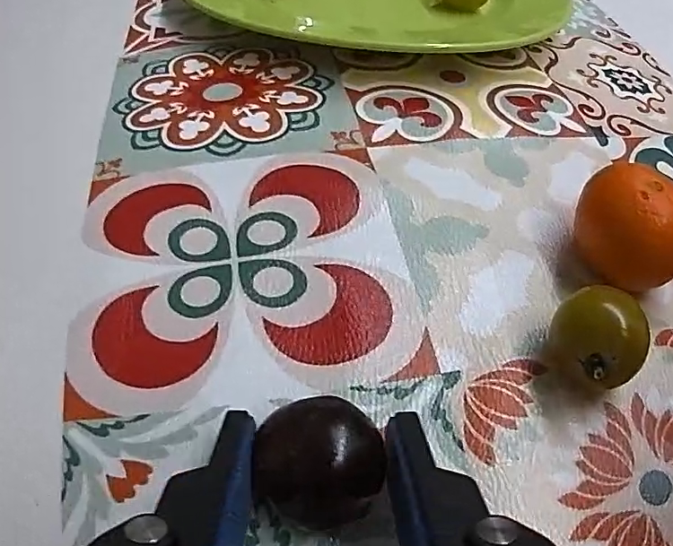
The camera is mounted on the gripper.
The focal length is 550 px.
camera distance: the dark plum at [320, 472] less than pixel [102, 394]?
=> yes
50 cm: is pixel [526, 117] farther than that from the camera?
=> no
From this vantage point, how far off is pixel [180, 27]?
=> Around 25.1 cm.
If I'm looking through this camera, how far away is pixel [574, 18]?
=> I'd say 28.4 cm.
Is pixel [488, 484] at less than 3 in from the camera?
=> no
